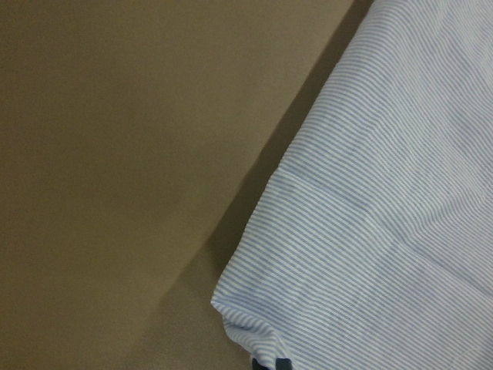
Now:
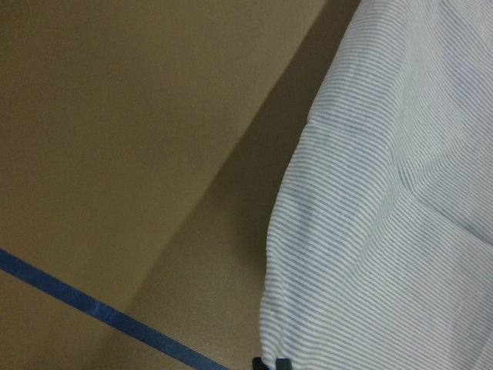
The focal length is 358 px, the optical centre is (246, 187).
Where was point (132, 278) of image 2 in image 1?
out of view
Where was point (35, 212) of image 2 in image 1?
out of view
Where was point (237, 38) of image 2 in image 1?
[193, 91]
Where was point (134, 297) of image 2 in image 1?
out of view
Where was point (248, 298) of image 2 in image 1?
out of view
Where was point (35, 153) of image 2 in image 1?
out of view
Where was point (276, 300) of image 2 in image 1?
out of view
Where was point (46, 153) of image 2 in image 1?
out of view
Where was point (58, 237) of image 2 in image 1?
out of view
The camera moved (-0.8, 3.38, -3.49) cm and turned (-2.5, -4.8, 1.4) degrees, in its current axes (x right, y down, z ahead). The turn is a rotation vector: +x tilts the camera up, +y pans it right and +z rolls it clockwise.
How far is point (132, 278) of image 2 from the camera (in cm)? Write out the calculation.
In image 1: out of view, so can't triangulate
Depth by eye ≈ 21.7 cm
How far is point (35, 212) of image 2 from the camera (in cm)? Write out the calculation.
In image 1: out of view, so can't triangulate
Depth by eye ≈ 20.1 cm
